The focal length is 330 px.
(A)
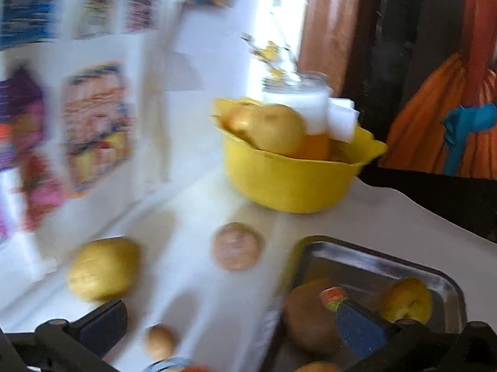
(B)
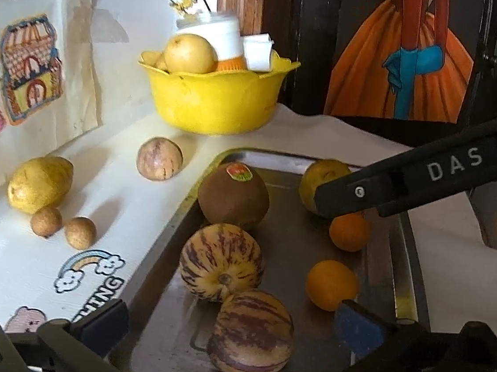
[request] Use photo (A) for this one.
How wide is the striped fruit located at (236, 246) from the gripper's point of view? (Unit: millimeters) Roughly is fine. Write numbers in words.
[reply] Forty-eight millimetres
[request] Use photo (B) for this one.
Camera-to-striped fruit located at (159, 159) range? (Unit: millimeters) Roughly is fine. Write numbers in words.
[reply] Three hundred eighteen millimetres
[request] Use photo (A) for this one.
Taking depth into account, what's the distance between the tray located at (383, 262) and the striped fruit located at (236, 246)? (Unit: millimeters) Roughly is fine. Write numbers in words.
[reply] One hundred sixty-eight millimetres
